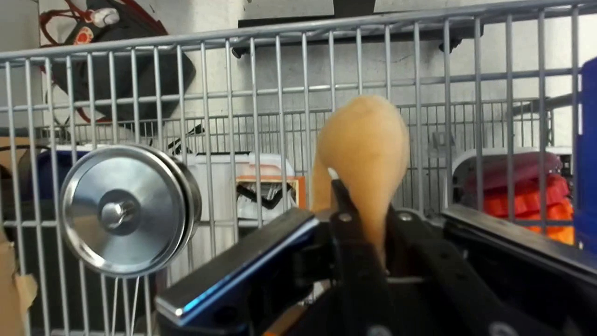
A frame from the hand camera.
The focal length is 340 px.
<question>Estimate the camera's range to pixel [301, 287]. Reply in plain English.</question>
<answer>Roughly 121mm from the viewpoint.</answer>
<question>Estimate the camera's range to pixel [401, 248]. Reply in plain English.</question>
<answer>Roughly 116mm from the viewpoint.</answer>
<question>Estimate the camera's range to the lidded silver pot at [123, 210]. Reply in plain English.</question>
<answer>Roughly 245mm from the viewpoint.</answer>
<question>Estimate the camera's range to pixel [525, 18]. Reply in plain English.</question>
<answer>Roughly 248mm from the viewpoint.</answer>
